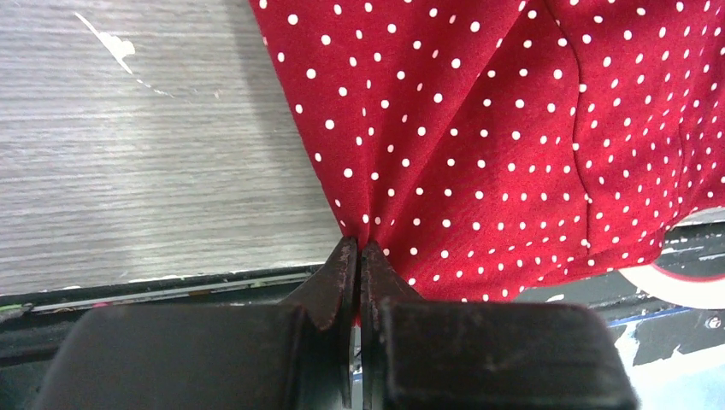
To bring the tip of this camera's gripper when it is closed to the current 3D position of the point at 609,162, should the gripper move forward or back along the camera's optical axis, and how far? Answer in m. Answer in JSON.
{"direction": "forward", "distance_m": 0.038}

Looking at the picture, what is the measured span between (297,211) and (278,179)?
18 mm

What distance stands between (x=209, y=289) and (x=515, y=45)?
7.17 inches

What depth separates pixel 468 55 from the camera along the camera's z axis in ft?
0.496

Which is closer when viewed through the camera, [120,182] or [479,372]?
[479,372]

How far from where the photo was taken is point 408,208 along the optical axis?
16.8 centimetres

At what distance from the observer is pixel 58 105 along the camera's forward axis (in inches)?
5.41

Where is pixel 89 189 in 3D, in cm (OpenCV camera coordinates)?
(-11.1, -0.7, 14.9)

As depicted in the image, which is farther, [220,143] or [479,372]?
[220,143]

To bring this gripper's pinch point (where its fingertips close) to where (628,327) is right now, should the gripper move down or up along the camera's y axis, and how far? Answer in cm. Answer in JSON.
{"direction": "down", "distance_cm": 7.0}

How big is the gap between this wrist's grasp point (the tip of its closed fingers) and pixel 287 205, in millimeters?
45

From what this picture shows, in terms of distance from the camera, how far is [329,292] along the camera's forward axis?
0.295ft

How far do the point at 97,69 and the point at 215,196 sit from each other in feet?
0.208

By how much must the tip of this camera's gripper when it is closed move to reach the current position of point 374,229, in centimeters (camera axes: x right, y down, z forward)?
(0.8, -0.8, 0.8)

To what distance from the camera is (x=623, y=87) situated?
17.6 centimetres

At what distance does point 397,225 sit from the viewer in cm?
16.9

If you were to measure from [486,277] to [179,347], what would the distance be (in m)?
0.178

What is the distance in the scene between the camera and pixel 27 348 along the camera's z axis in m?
0.161

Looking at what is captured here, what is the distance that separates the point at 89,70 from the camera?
136 mm

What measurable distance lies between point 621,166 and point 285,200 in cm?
17.1

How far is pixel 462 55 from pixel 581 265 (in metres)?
0.145

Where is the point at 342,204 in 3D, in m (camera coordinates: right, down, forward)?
(-0.008, -0.001, 0.149)

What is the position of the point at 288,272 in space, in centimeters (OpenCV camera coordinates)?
(-3.7, 3.2, 18.5)

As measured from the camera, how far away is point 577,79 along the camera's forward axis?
168 millimetres

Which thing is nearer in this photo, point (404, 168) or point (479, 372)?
point (479, 372)
